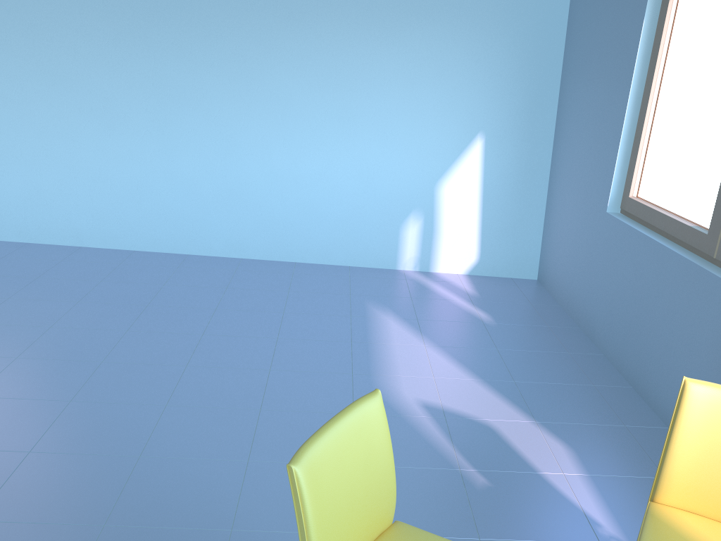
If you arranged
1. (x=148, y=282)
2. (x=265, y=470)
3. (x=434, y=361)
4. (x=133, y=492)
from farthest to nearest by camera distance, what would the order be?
(x=148, y=282) → (x=434, y=361) → (x=265, y=470) → (x=133, y=492)

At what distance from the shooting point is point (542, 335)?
354cm

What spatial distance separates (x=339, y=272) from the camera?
14.3ft

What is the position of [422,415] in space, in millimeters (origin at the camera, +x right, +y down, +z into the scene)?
(260, 614, 2638)

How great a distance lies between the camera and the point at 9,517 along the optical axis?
192 centimetres

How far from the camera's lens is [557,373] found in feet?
10.2

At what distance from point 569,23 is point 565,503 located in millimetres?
3210

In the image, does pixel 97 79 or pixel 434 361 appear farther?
pixel 97 79

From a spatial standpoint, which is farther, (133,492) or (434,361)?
(434,361)

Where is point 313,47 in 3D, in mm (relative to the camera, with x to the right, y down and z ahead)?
(-311, -1479, 4143)

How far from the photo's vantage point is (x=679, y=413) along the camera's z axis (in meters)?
1.57

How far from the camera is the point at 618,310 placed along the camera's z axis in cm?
320

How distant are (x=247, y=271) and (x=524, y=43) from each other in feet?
7.91

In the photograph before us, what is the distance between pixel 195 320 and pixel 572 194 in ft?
7.91

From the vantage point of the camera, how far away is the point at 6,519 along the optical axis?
1.91m

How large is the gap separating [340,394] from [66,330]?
58.8 inches

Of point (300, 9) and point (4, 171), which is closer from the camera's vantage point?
point (300, 9)

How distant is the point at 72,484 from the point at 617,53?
3.28m

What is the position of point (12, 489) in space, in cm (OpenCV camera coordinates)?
(-114, 72, 204)

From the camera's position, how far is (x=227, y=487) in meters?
2.12

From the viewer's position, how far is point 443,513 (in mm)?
2067

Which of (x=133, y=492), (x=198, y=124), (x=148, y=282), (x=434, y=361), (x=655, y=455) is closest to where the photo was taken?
(x=133, y=492)

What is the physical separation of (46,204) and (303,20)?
222 centimetres
